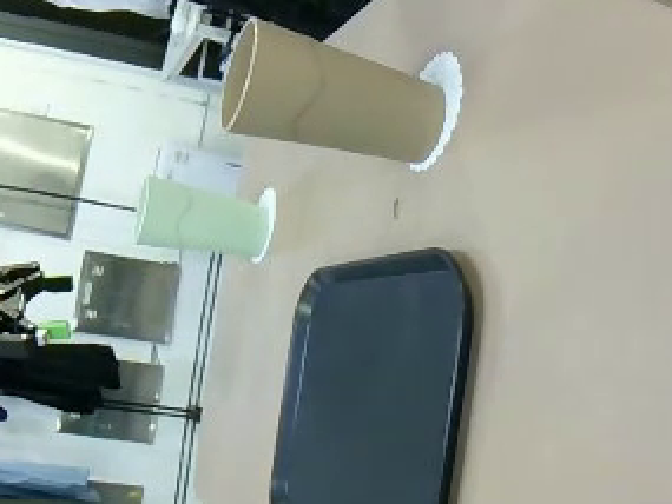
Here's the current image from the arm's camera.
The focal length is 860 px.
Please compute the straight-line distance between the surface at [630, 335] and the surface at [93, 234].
425.5 cm
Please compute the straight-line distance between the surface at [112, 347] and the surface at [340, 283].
380.7 cm
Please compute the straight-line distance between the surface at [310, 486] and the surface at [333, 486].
5.9 cm
